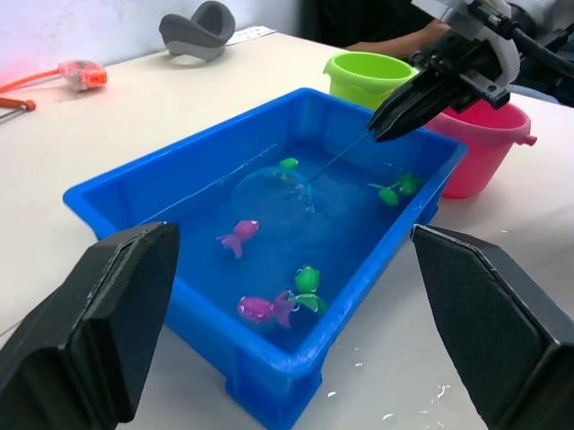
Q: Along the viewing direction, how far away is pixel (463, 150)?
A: Roughly 31.8 centimetres
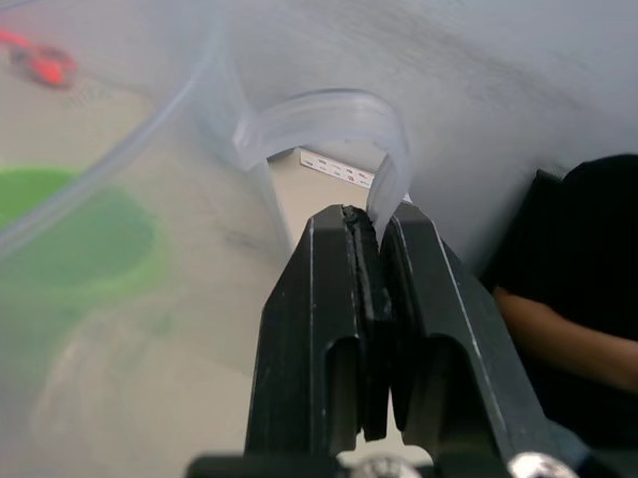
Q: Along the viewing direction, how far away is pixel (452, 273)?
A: Roughly 6.5 centimetres
